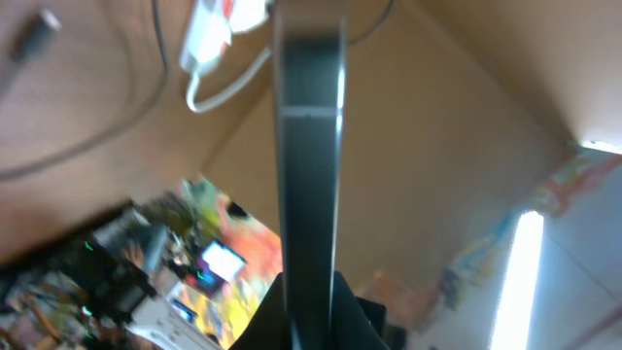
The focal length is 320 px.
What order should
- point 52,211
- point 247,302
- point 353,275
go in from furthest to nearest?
point 247,302 → point 353,275 → point 52,211

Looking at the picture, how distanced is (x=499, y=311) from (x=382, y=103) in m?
2.209

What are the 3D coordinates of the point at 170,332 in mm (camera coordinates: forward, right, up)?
(477, -215, -240)

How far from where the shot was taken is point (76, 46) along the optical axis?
0.788 ft

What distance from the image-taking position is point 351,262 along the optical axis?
103.6 centimetres

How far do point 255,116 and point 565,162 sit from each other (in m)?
0.864

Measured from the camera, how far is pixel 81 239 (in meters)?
0.497

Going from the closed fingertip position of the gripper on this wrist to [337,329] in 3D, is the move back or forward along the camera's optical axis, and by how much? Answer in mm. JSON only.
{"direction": "back", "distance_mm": 33}

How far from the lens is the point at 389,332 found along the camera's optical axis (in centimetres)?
25.6

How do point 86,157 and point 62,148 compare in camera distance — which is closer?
point 62,148

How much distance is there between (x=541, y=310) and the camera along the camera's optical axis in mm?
2227

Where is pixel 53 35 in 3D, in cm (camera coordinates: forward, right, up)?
(21.8, -18.0, 9.8)

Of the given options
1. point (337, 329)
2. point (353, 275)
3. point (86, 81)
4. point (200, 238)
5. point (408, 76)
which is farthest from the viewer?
point (200, 238)

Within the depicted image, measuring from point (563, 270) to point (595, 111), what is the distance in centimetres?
214.7

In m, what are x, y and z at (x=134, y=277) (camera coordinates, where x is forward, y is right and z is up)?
(0.498, -0.282, -0.162)

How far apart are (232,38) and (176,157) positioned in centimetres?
30.6

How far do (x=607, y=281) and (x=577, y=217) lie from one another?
1.488 feet

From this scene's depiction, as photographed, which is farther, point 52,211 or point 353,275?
point 353,275

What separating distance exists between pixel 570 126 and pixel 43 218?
103.1cm

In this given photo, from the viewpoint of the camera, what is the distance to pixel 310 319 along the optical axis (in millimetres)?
65

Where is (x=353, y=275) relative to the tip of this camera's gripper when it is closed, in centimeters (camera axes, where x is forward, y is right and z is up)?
(95.8, 14.1, -29.9)

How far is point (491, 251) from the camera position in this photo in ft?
7.611

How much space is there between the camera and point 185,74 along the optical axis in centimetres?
42.2

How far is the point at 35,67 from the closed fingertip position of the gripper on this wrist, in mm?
262

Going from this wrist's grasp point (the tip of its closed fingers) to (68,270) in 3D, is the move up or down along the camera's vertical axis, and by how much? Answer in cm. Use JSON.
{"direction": "down", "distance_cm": 11.4}

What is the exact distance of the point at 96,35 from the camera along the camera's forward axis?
248 mm

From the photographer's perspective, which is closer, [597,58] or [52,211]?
[52,211]
